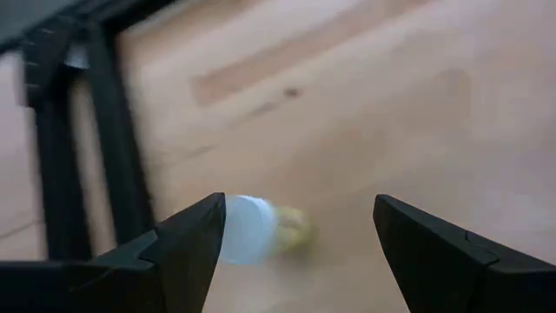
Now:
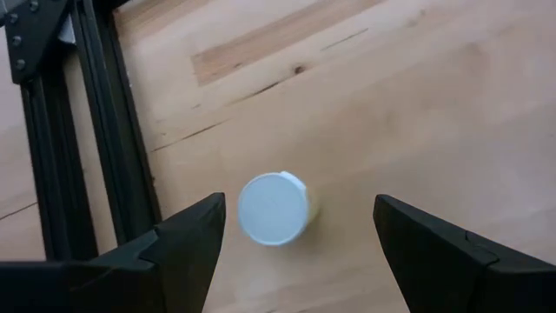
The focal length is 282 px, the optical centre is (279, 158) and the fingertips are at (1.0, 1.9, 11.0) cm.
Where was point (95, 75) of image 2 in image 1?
[100, 97]
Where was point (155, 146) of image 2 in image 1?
[155, 165]
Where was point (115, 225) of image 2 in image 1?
[112, 242]
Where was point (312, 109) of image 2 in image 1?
[305, 130]
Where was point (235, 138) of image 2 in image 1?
[231, 158]
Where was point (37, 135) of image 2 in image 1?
[42, 155]
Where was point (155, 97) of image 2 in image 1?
[157, 118]
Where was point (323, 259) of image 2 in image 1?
[317, 273]
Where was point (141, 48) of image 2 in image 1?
[145, 72]
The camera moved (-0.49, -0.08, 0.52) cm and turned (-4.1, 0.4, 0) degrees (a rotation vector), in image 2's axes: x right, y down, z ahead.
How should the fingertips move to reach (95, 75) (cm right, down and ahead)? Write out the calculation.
In image 1: (100, 97)
Lens distortion: small
Corrected for the turn = (100, 97) rotated by (4.1, -0.4, 0) degrees = (94, 75)
Disparity in x = 94 - 95 = -1 px, too small to triangulate
Estimated depth: about 19.6 cm
Right of the camera: about -13.0 cm
Down from the camera: about -5.9 cm
From the fingertips = (right, down, depth) - fingertips = (-13.0, -5.9, 19.6) - (1.0, 1.9, 11.0) = (-14.0, -7.8, 8.6) cm
If I closed now, would that point be between the fingertips? no
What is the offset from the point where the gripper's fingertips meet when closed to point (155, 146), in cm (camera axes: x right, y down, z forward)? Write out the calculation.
In image 1: (155, 165)
Lens distortion: small
Corrected for the turn = (155, 165) rotated by (4.1, -0.4, 0) degrees = (153, 145)
Disparity in x = 153 - 155 = -2 px, too small to triangulate
Estimated depth: about 19.1 cm
Right of the camera = (x - centre x) * depth / focal length = (155 - 279) * 19.1 / 282 = -8.4 cm
Down from the camera = (y - centre y) * depth / focal length = (146 - 158) * 19.1 / 282 = -0.8 cm
From the fingertips = (right, down, depth) - fingertips = (-8.4, -0.8, 19.1) - (1.0, 1.9, 11.0) = (-9.4, -2.7, 8.1) cm
If I closed now, would that point be between the fingertips? no
